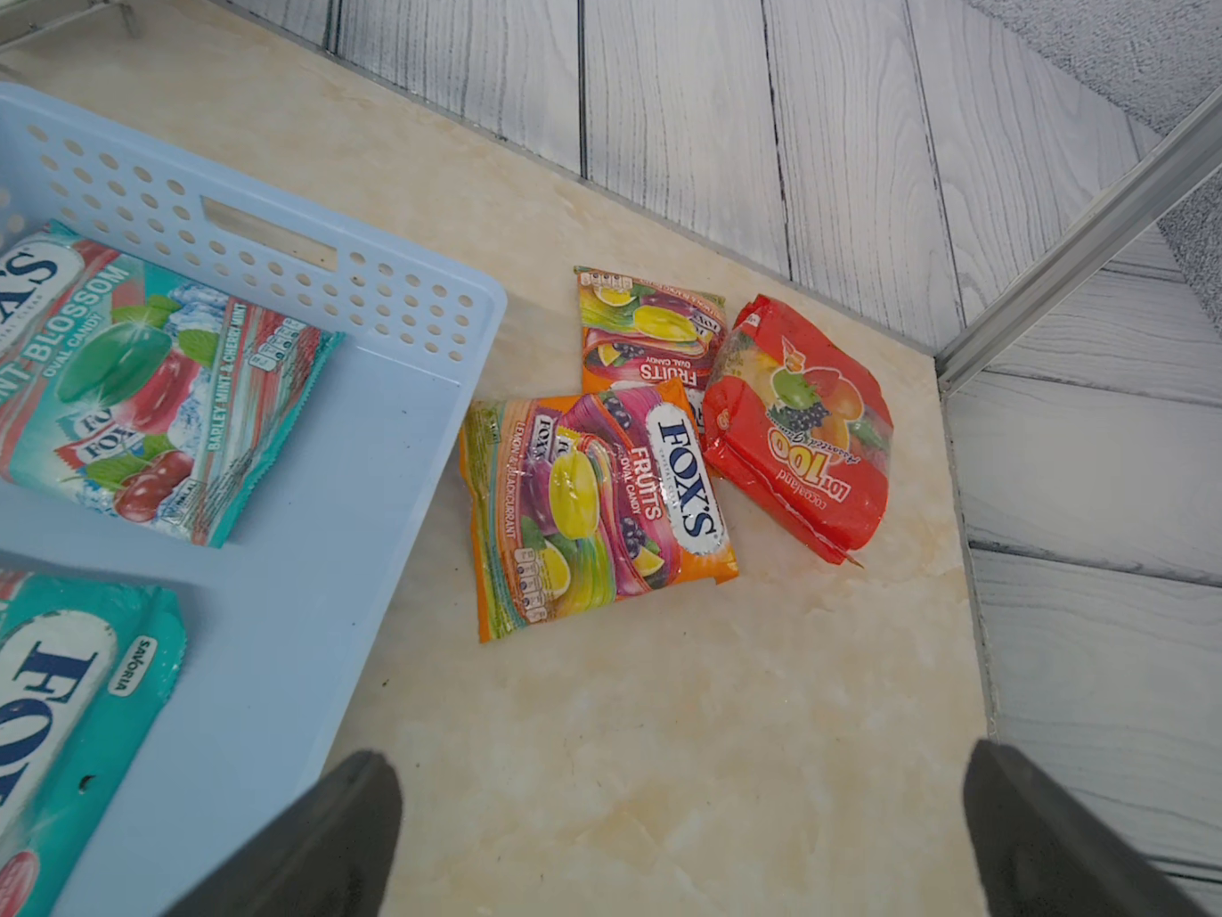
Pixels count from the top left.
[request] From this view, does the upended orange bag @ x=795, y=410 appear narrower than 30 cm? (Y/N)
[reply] Y
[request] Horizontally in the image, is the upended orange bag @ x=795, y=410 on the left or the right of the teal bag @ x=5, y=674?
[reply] right
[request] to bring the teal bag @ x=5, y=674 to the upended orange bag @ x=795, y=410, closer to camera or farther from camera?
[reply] farther
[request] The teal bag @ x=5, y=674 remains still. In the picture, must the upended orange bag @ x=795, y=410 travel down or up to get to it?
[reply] down
